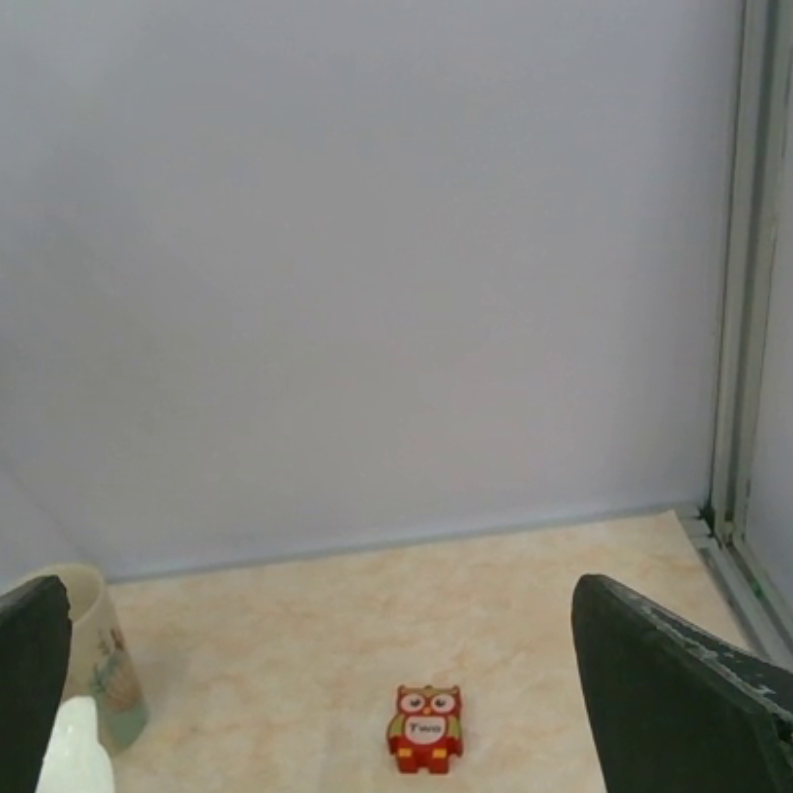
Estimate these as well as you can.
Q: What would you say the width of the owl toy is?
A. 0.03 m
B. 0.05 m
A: B. 0.05 m
